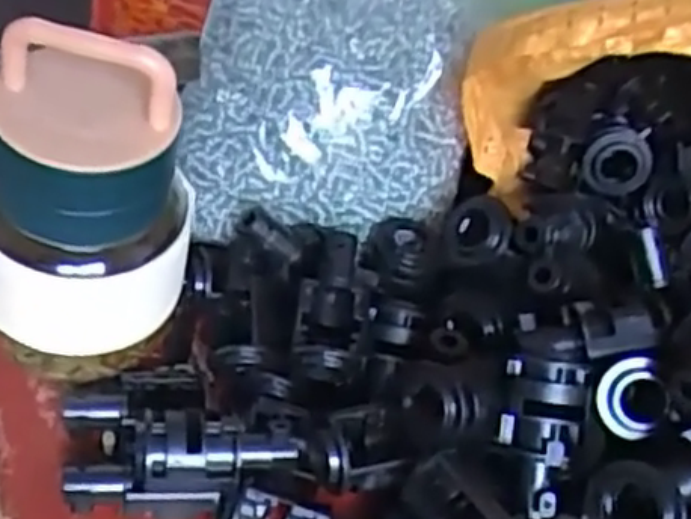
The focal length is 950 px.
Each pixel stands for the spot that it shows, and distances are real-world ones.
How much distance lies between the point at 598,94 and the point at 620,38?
0.109 m

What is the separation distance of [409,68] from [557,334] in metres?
0.109

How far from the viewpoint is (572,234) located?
366 mm

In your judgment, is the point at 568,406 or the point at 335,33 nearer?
the point at 568,406

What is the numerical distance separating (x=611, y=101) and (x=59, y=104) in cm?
24.1

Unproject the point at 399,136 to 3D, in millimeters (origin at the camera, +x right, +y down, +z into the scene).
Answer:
(19, -46, 360)

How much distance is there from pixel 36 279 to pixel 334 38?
0.139 meters

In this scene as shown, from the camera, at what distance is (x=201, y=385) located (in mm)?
345

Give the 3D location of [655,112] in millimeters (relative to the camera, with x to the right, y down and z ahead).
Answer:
(128, -61, 413)

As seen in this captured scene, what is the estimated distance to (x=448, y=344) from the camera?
334 mm

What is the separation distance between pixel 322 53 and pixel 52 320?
0.448 ft

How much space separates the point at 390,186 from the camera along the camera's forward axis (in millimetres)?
367

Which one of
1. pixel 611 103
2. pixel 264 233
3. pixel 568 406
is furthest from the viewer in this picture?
pixel 611 103

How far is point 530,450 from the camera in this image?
0.306 m

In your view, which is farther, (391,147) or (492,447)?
(391,147)

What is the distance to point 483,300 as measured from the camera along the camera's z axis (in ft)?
1.136

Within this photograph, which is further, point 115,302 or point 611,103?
point 611,103

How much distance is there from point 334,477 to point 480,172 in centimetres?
13.7

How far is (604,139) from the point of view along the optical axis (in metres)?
0.403

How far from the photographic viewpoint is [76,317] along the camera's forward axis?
12.36 inches

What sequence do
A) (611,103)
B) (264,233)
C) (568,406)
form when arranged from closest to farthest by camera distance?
1. (568,406)
2. (264,233)
3. (611,103)

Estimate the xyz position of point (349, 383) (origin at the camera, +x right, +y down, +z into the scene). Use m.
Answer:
(0.001, 0.045, 0.347)

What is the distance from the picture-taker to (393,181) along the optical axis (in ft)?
1.204
